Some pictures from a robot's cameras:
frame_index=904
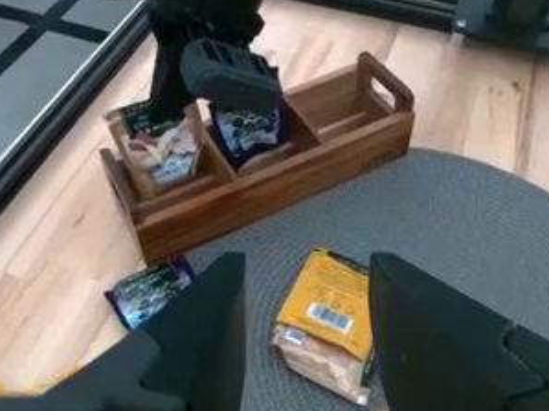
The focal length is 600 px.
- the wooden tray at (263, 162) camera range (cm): 49
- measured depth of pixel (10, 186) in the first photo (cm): 49
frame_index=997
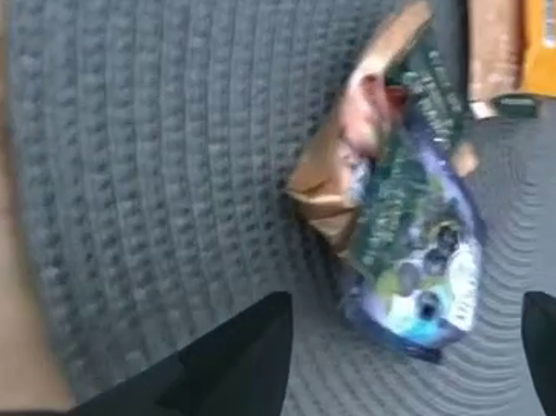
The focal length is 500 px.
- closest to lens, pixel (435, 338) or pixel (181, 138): pixel (181, 138)
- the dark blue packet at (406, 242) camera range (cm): 14
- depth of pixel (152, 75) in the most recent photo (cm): 11
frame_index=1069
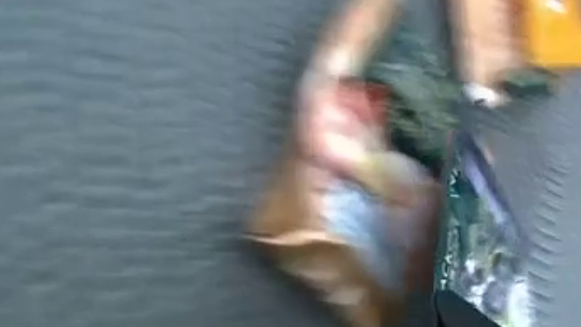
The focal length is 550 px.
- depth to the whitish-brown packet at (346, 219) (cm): 12
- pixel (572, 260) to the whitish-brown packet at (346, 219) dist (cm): 12
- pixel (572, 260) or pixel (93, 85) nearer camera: pixel (93, 85)
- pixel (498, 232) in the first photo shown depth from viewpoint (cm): 47
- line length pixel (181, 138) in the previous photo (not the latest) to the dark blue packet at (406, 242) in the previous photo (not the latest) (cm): 7
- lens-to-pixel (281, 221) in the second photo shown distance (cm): 13
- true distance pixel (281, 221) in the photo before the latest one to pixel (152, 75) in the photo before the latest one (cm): 4
